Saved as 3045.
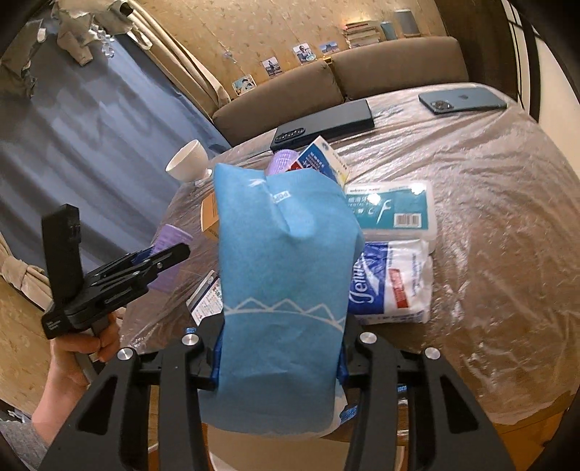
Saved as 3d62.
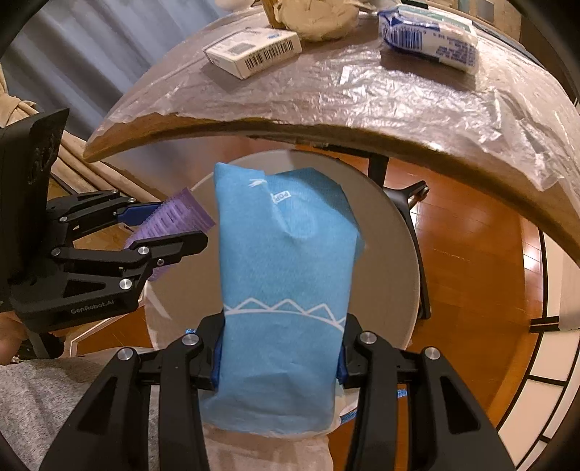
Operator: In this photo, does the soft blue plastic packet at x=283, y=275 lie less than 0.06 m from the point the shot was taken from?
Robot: No.
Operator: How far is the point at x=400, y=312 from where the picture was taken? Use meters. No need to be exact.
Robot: About 0.15 m.
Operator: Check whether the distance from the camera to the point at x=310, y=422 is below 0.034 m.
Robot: No.
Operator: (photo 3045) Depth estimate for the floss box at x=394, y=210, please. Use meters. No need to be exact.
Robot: About 0.15 m.
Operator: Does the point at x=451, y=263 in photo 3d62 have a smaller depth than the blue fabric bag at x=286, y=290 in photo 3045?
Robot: No.
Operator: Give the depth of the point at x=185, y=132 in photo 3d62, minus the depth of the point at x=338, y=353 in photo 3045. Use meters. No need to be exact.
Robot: 0.05 m.
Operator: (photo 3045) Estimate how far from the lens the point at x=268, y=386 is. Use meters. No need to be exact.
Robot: About 0.07 m.
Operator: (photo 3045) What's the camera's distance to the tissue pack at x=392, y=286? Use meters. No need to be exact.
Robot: About 0.12 m.
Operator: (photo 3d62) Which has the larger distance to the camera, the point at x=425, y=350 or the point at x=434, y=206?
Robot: The point at x=434, y=206.
